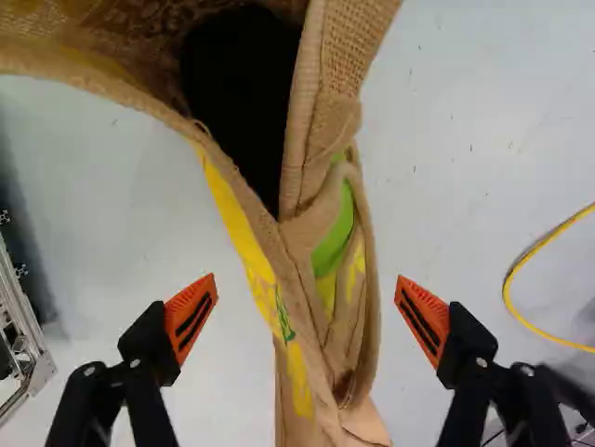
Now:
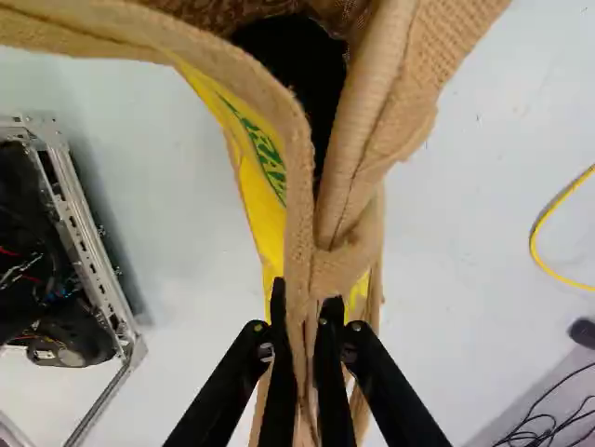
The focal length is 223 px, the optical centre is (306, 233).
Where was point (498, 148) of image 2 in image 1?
[488, 184]
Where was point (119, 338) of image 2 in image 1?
[16, 354]
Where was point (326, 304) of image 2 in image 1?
moved
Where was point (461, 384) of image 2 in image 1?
[418, 423]
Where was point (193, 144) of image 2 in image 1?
[135, 124]
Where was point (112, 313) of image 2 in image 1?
[9, 323]
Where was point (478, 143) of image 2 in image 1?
[468, 176]
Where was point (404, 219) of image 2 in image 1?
[381, 247]
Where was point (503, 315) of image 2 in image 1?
hidden
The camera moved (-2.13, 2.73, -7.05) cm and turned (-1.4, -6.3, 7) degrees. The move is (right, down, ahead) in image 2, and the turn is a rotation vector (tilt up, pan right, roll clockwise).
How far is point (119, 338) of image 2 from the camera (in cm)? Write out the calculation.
Match in image 1: (16, 354)
Lens distortion: too large to triangulate
Estimated depth ≈ 49.6 cm
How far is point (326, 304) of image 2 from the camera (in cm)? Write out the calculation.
Match in image 1: it moved, so can't triangulate
Estimated depth ≈ 14.8 cm
